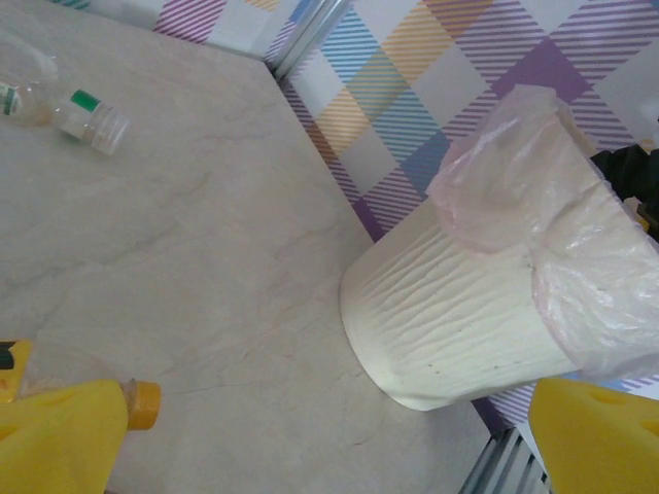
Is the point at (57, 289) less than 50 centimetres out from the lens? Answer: Yes
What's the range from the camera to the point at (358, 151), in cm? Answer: 70.8 centimetres
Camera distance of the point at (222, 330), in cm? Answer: 37.5 centimetres
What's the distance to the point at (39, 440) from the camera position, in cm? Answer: 6.6 centimetres
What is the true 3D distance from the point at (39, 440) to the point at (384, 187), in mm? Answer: 654 millimetres
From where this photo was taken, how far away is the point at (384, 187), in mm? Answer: 689 millimetres
